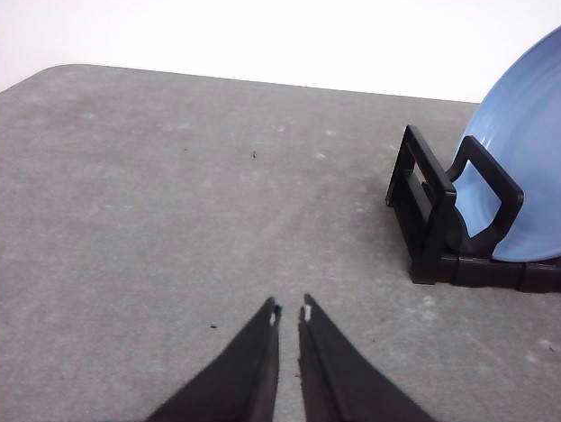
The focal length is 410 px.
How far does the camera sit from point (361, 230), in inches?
14.2
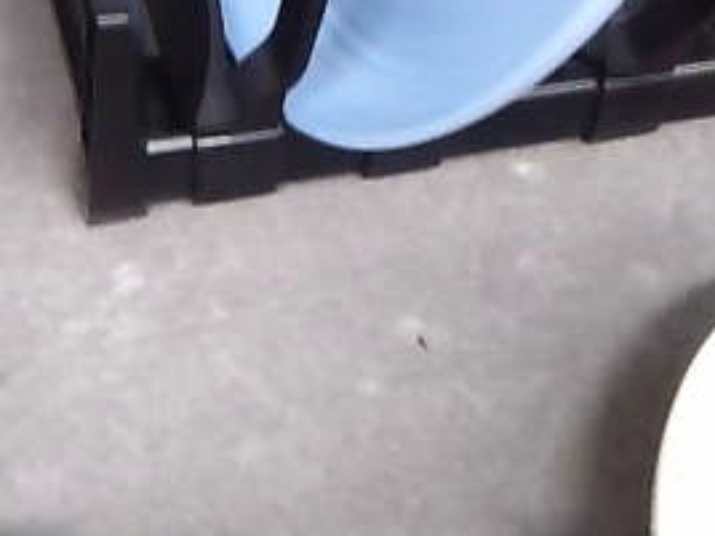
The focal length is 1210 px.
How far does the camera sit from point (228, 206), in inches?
13.2
